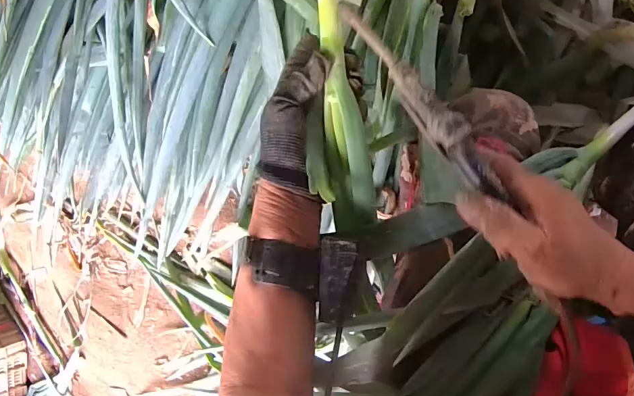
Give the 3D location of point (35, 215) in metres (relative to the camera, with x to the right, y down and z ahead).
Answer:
(-0.466, 0.028, 0.564)

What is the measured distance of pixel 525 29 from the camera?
22.96 inches

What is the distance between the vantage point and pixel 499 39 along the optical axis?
2.015 feet

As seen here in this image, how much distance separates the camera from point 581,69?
545 millimetres

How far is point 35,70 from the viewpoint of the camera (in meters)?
0.460

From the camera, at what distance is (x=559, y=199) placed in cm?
22.9

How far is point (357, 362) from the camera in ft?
1.063

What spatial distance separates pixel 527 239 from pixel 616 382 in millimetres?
200

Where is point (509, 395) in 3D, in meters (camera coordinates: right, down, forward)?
(0.157, 0.172, 0.299)

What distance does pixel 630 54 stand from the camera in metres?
0.499

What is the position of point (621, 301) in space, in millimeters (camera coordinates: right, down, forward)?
(189, 68, 206)

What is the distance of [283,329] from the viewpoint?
1.033ft

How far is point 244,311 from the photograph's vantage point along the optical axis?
0.323 meters
